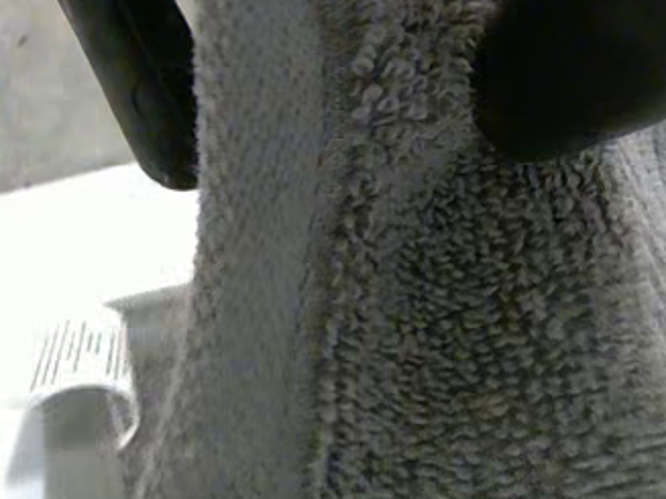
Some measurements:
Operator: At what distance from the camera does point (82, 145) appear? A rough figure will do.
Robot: 0.59 m
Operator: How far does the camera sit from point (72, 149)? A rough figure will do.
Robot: 0.59 m
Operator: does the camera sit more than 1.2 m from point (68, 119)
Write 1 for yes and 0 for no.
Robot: 0
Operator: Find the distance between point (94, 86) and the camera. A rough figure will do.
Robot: 0.59 m
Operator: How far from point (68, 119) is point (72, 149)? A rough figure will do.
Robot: 0.02 m
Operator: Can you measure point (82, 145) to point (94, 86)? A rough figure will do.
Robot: 0.04 m
